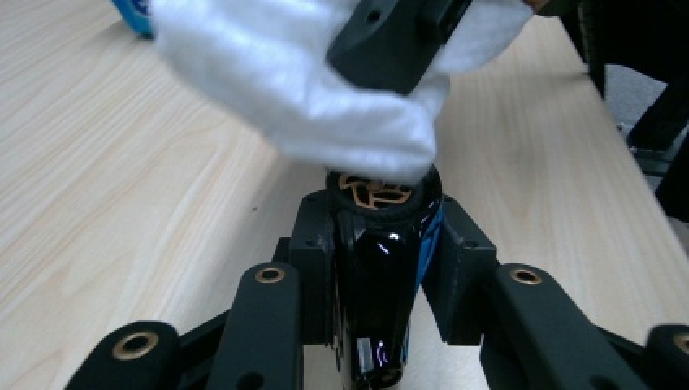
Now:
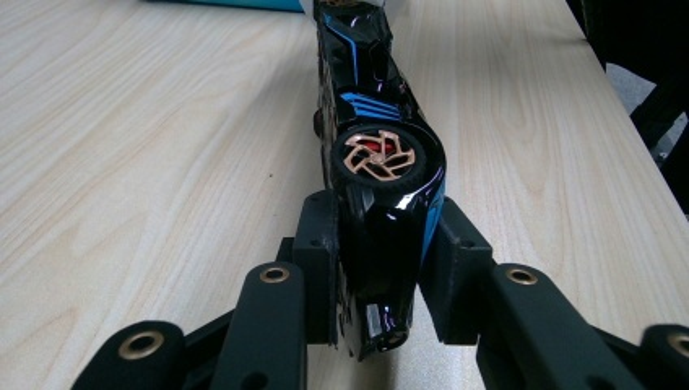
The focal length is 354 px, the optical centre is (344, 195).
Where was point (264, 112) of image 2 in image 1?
[251, 145]
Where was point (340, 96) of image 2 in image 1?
moved
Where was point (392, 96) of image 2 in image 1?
moved
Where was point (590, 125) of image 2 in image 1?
[578, 142]
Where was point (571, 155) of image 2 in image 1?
[557, 174]
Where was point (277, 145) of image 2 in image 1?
[262, 177]
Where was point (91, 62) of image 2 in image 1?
[89, 102]
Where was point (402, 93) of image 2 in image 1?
moved
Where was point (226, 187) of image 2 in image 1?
[211, 222]
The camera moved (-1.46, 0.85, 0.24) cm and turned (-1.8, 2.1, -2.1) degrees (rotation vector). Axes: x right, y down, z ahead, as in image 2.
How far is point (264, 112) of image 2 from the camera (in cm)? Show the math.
Same point in image 1: (251, 145)
Lens distortion: small
Without the rotation = (251, 145) rotated by (1.8, -2.1, 2.1) degrees = (239, 129)
Shift in x = 239 - 264 = -25 px
Pixels from centre = 239 - 344 = -105 px
Depth = (focal length * move right - pixels from centre * move ahead) / shift = (354 * (-1.46) - (-105) * 0.24) / (-25) = (-516.84 - (-25.2)) / (-25) = -491.64 / (-25) = 19.7 cm
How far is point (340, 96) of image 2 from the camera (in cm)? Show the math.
Same point in image 1: it moved, so can't triangulate
Estimated depth ~ 8.2 cm
